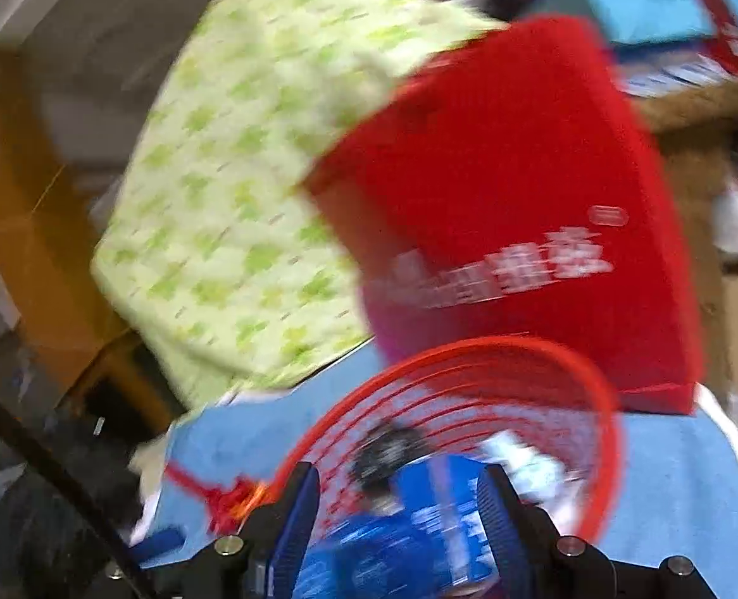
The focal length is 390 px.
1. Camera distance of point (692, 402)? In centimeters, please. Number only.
23.7
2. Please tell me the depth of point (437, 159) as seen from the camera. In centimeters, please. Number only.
25.2
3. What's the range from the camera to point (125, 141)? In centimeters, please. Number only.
318.7
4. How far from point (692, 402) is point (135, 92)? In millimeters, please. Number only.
3976
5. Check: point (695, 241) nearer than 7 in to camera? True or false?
false
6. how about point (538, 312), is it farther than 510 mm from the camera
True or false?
false
